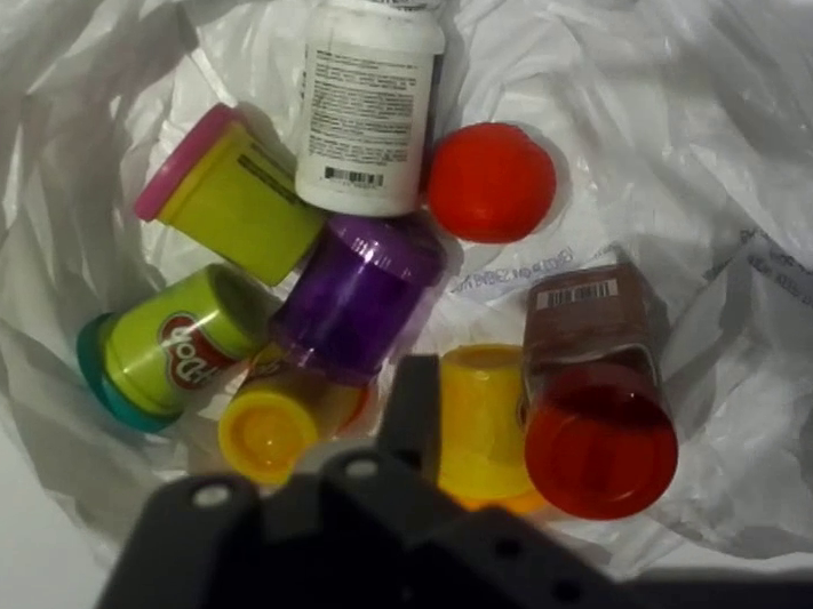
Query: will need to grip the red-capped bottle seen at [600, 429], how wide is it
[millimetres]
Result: About 39 millimetres.
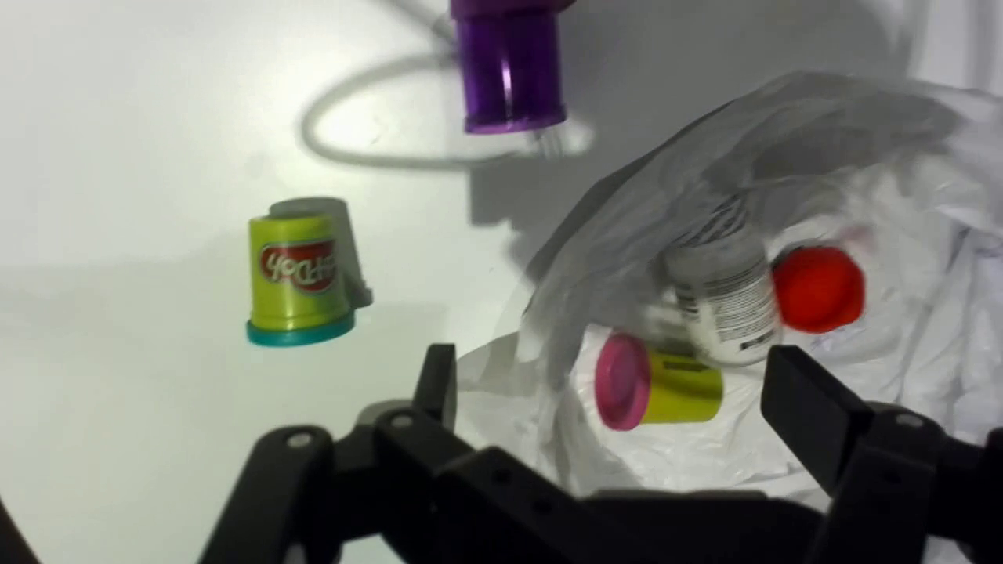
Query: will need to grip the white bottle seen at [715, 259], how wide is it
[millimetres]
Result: About 44 millimetres.
